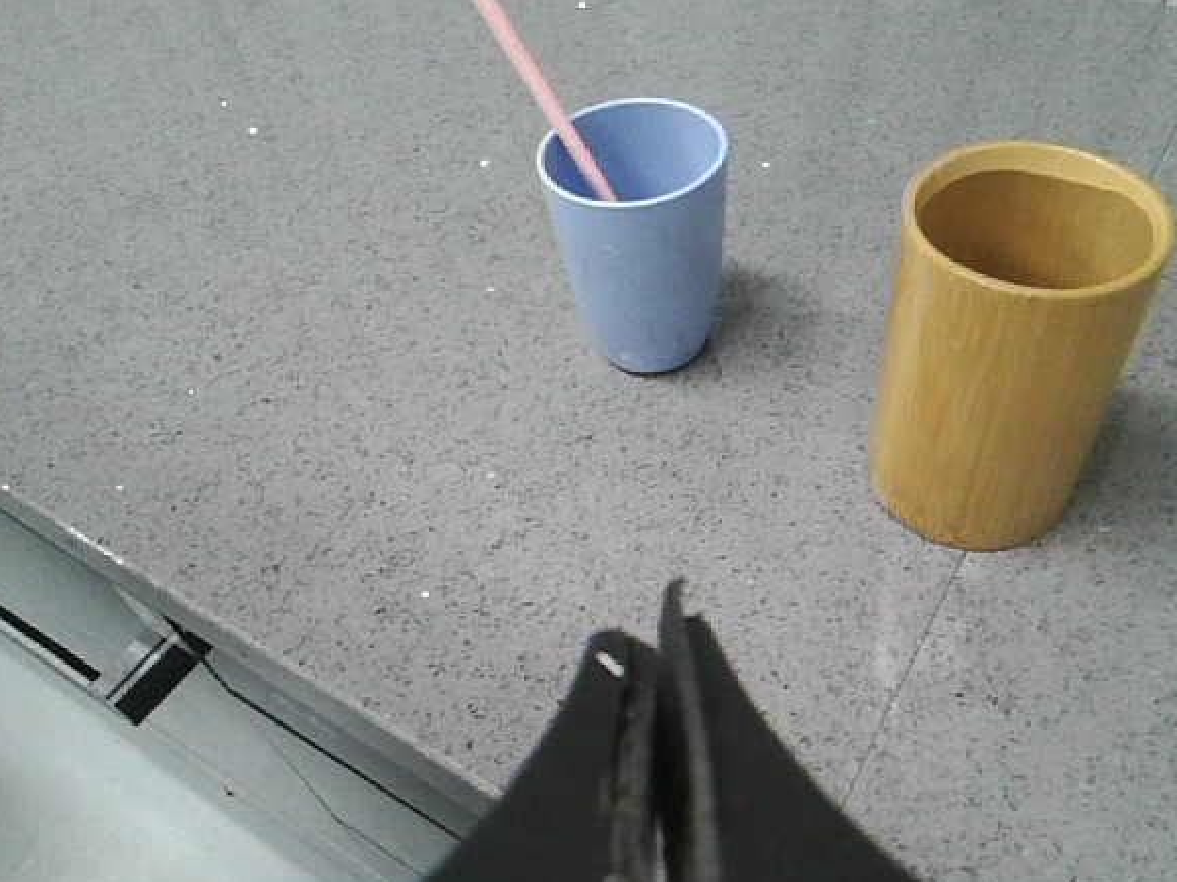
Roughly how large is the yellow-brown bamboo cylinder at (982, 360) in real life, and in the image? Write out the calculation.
Physical size ≈ 14.7 cm
Opposite edges: (916, 528), (1066, 148)
Size in the image = √((1066 − 916)² + (528 − 148)²) = 409 px
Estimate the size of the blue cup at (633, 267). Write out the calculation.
Physical size ≈ 12.0 cm
Opposite edges: (633, 98), (633, 370)
Size in the image = 370 − 98 = 272 px
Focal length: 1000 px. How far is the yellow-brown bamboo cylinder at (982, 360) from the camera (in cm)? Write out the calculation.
Depth = focal length × physical size / size in the image = 1000 × 14.7 / 409 = 35.9 cm
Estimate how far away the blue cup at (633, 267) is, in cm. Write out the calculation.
Depth = focal length × physical size / size in the image = 1000 × 12.0 / 272 = 44.1 cm
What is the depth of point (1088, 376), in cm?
32.0
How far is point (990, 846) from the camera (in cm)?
31.8
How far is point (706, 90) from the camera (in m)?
0.643
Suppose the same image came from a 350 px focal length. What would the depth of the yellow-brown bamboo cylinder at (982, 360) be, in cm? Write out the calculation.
Depth = focal length × physical size / size in the image = 350 × 14.7 / 409 = 12.6 cm
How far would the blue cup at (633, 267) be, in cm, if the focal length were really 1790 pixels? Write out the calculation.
Depth = focal length × physical size / size in the image = 1790 × 12.0 / 272 = 79.0 cm
